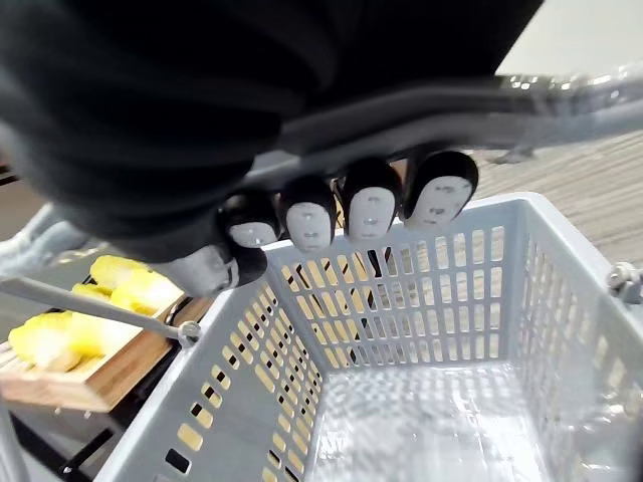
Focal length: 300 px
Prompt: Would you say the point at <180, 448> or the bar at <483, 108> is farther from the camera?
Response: the point at <180, 448>

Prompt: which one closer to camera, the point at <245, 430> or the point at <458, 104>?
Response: the point at <458, 104>

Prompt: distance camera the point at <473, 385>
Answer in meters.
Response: approximately 0.320 meters

